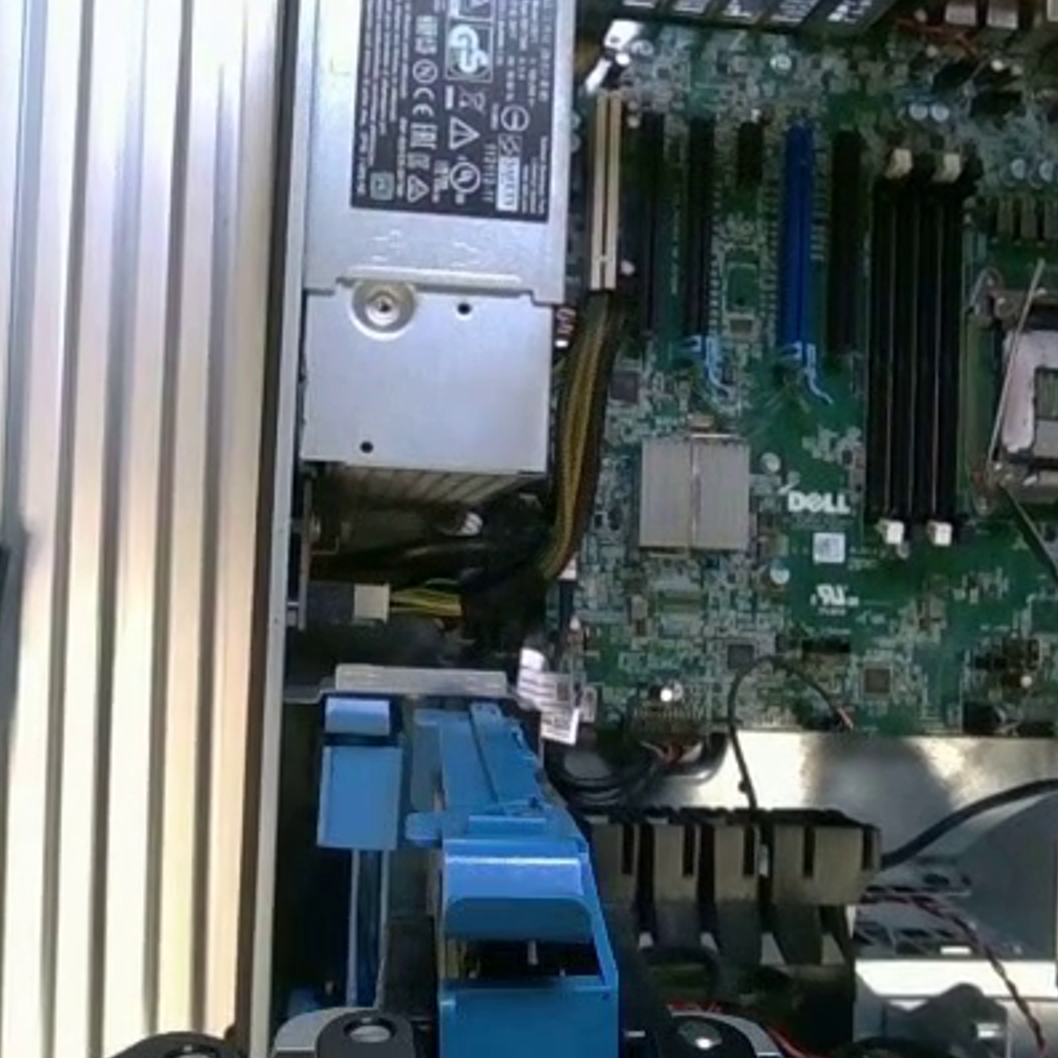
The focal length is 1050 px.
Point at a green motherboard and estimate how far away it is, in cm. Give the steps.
Pixel: (968, 627)
Edge pixels: (904, 734), (942, 45)
Apparent size = √((942 - 904)² + (734 - 45)²) = 690 px
Real size ≈ 28.1 cm
Depth = focal length · real size / apparent size = 1050 · 28.1 / 690 = 42.8 cm
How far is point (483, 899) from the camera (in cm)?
11.1
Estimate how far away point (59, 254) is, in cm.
42.0
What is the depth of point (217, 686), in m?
0.421
